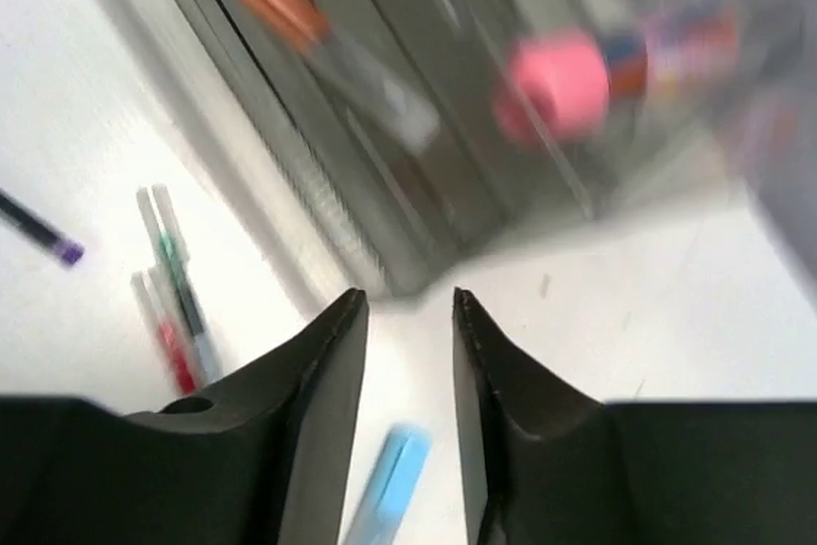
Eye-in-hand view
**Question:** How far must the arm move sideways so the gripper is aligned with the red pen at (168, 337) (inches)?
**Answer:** left: 5.1

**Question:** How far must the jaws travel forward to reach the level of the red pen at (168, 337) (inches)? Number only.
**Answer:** 2.4

